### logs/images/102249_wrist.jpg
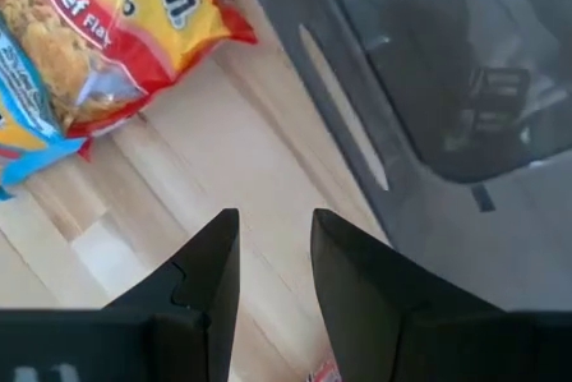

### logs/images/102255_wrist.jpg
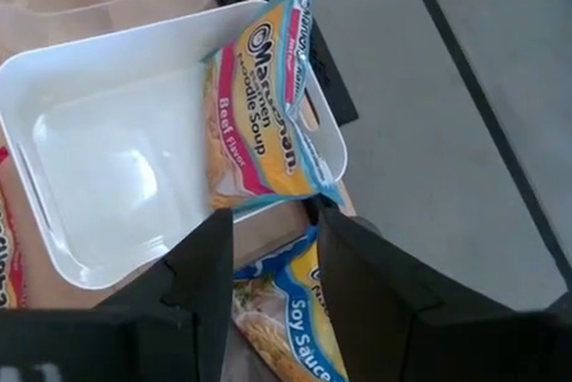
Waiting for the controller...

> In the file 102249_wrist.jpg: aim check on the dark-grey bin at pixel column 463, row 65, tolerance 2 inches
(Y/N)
N
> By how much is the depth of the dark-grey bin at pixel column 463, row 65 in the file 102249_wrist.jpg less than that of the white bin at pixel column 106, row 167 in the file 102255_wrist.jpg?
5.6 inches
